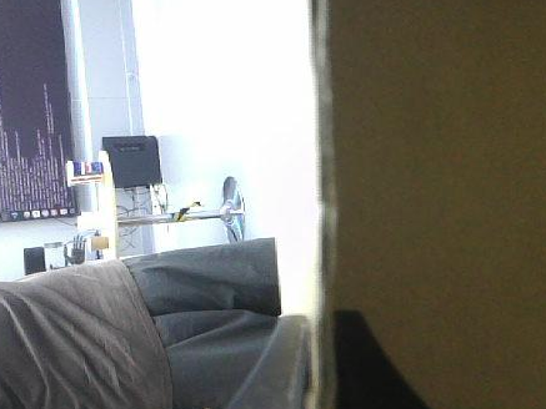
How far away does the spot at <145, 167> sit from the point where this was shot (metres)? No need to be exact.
3.81 metres.
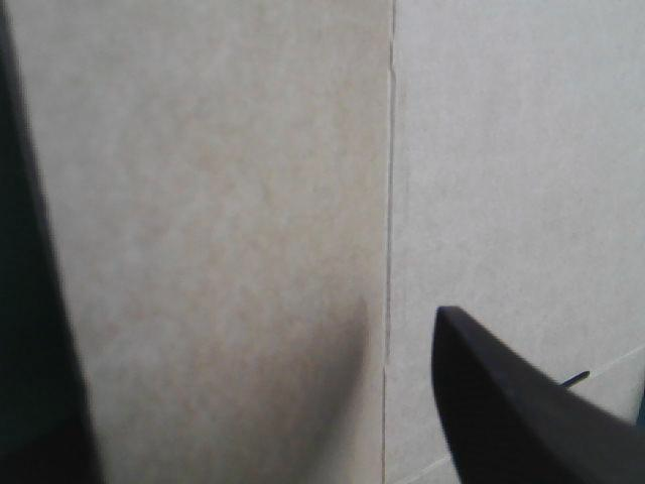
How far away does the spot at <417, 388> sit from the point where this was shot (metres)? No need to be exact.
0.18 metres.
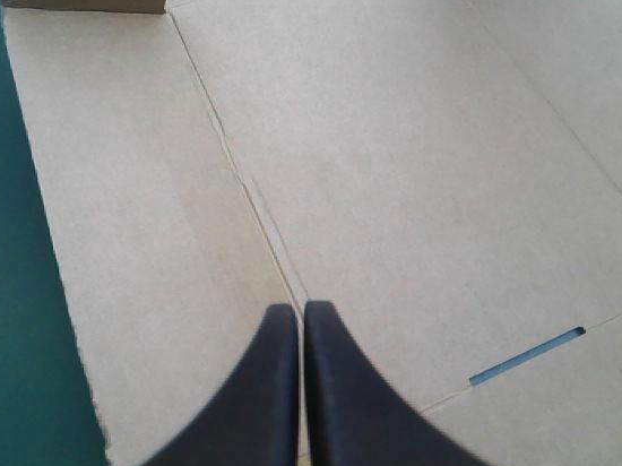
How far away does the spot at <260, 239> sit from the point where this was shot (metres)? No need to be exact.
0.29 metres.
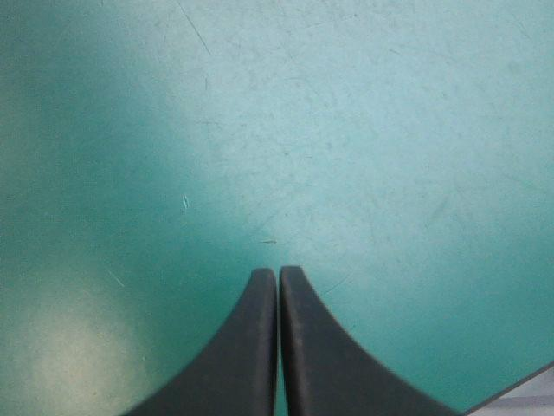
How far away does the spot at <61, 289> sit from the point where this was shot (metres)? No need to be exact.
0.23 metres.
